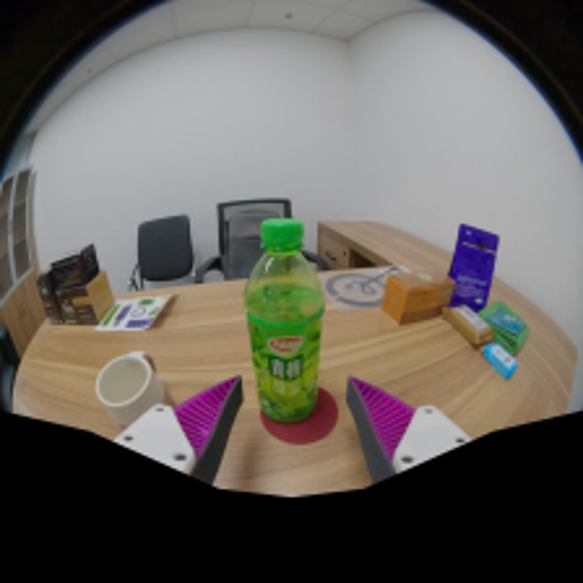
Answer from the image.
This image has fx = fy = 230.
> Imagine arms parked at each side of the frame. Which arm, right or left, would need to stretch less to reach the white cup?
left
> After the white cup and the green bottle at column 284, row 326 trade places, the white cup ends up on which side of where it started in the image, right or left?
right
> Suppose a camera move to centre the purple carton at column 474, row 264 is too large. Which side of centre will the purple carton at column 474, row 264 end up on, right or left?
left
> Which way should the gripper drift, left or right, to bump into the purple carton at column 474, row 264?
right
